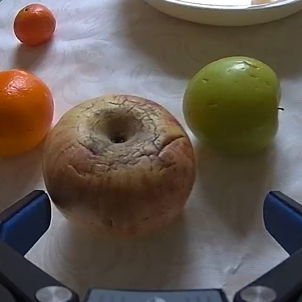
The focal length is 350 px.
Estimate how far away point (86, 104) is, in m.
0.164
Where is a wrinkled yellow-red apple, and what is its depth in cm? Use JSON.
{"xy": [119, 163], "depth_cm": 13.7}
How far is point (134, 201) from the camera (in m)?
0.134
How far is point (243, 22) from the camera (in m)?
0.238
